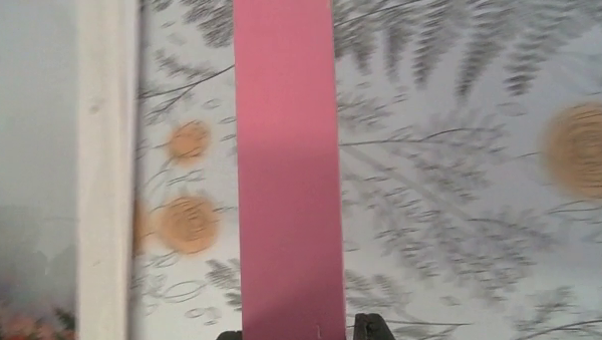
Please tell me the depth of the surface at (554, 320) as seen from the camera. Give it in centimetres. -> ~17 centimetres
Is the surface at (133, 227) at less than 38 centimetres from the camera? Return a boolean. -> True
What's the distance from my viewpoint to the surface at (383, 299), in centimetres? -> ~18 centimetres
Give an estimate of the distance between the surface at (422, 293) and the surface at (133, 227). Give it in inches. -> ~5 inches
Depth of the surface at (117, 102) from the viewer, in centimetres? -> ~21 centimetres
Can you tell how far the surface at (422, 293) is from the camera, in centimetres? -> ~18 centimetres
